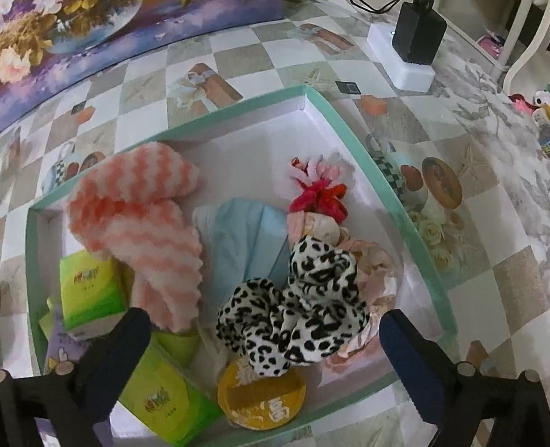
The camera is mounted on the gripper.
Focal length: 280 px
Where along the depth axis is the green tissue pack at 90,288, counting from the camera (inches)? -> 6
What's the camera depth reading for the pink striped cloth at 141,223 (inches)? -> 6
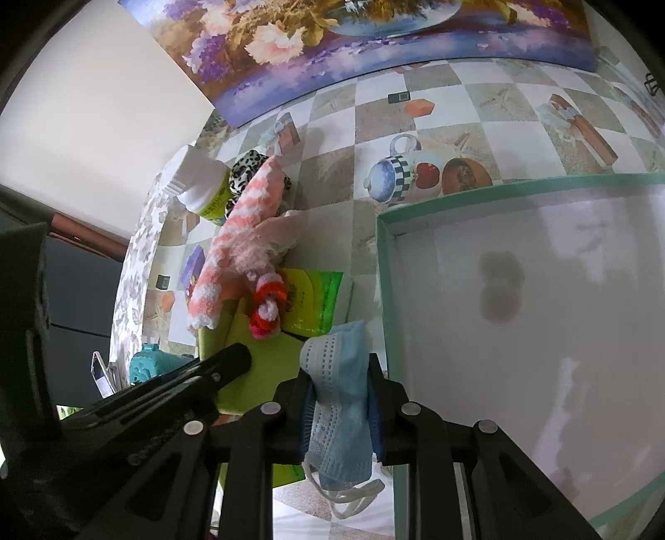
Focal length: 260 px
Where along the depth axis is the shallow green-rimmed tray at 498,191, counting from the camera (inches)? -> 5
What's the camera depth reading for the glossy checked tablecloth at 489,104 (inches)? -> 6
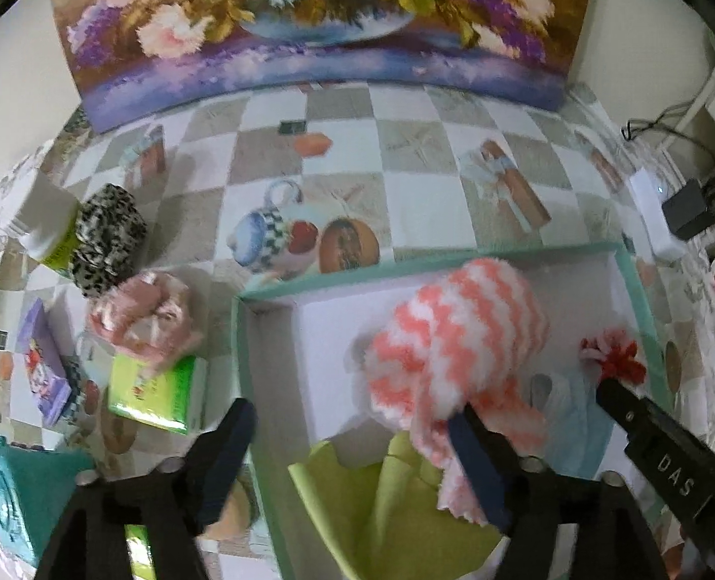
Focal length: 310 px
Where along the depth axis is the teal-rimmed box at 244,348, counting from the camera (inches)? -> 6
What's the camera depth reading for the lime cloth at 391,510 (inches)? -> 4
